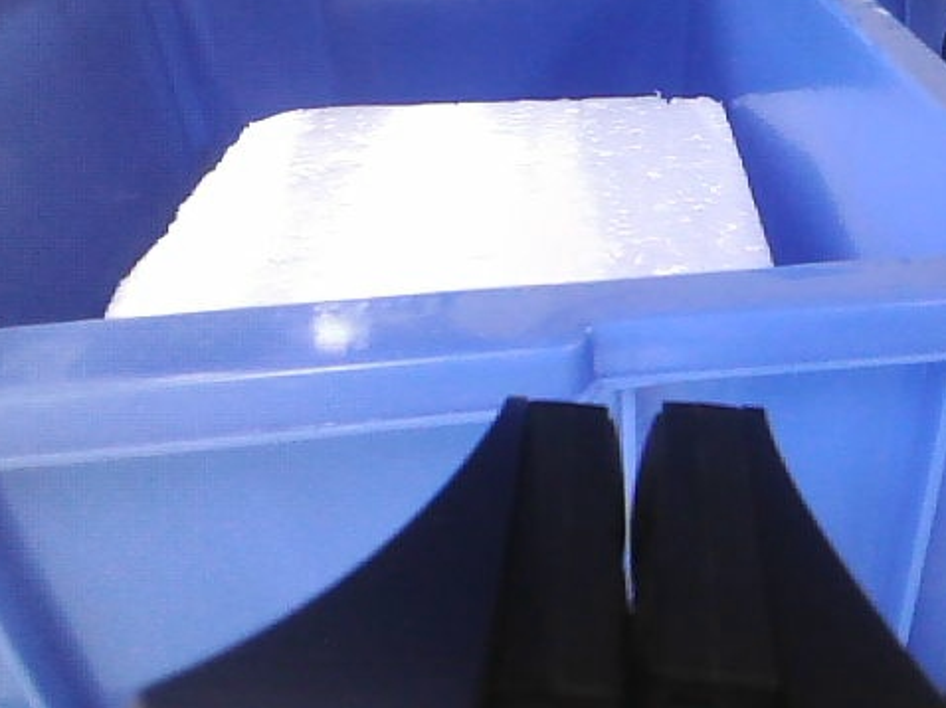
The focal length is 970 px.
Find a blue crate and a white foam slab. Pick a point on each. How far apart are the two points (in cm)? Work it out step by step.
Blue crate: pixel (390, 420), depth ≈ 16.9 cm
White foam slab: pixel (458, 202), depth ≈ 42.1 cm
Gap across the image ≈ 5.7 cm
Depth gap = 42.1 − 16.9 = 25.2 cm
Total distance = √(gap across the image² + depth gap²) = √(5.7² + 25.2²) = 25.8 cm
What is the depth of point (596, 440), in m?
0.108
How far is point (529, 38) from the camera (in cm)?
60.5
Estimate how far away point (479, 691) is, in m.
0.065
